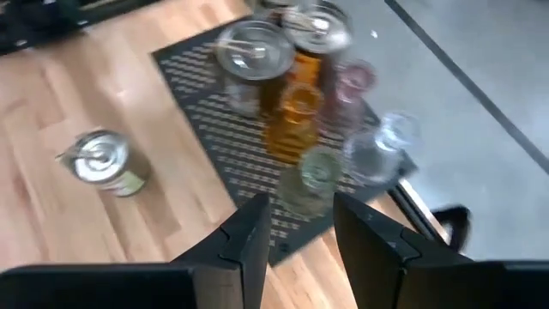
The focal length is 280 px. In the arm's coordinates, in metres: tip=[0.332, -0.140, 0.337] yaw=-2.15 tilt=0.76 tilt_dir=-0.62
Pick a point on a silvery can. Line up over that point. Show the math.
Silvery can: pixel (105, 162)
Where the gripper would land: (283, 247)
Error right in the image ≈ -0.232 m
Error up in the image ≈ 0.108 m
Image right, in the arm's axes = (cos(yaw), sin(yaw)) = (cos(-2.15), sin(-2.15)) = (-0.547, -0.837)
Image up, in the arm's axes = (-sin(yaw), cos(yaw)) = (0.837, -0.547)
Move = error right * image right + error up * image up = -0.232 * (-0.547, -0.837) + 0.108 * (0.837, -0.547) = (0.217, 0.135) m
Goal = tip + move = (0.332, -0.140) + (0.217, 0.135) = (0.549, -0.005) m
Length of the move = sqrt(0.217^2 + 0.135^2) = 0.256 m
Lined up to begin with (within 0.02 m)? 0.256 >= 0.02, so no
